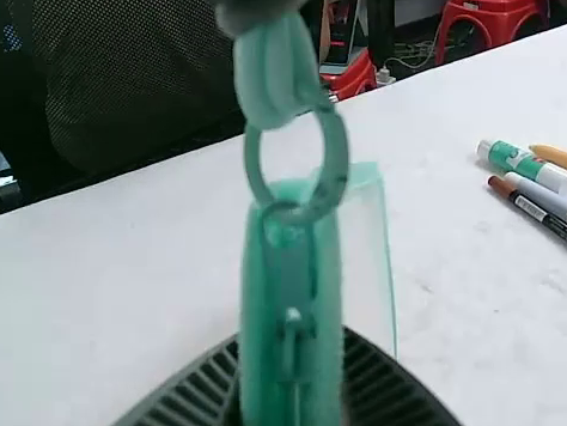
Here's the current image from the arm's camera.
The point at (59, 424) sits 31.3 cm from the camera.
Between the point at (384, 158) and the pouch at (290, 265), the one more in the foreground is the pouch at (290, 265).
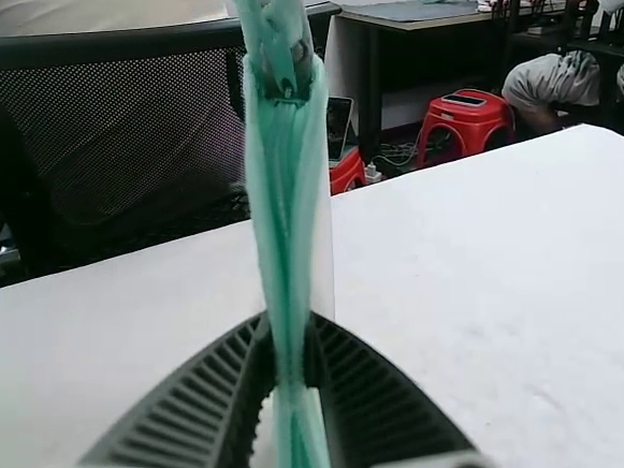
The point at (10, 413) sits 32.7 cm from the camera.
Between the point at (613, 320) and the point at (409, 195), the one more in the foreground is the point at (613, 320).
